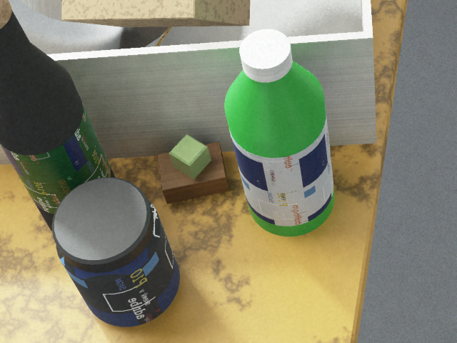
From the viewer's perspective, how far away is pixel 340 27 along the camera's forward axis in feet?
2.646

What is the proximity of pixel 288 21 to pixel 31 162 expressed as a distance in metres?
0.271

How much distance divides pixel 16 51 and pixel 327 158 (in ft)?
0.706

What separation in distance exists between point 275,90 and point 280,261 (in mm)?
153

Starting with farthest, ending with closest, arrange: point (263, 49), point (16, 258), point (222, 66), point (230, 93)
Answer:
point (16, 258) > point (222, 66) > point (230, 93) > point (263, 49)

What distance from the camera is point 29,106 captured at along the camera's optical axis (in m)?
0.610

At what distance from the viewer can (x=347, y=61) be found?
0.667 metres

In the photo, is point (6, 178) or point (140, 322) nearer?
point (140, 322)

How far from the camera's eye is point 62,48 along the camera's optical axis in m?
0.740

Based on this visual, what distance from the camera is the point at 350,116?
0.718 m

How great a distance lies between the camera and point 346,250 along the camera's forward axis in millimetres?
700

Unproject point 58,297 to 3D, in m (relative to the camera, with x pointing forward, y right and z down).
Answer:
(0.713, -0.121, 0.089)

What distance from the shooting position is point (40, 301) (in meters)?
0.713

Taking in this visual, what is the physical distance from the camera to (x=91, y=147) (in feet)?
2.201

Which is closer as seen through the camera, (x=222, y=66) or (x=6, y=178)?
(x=222, y=66)

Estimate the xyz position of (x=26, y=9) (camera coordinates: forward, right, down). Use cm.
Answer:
(75.5, -15.2, -12.1)

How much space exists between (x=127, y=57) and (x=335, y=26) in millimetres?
211
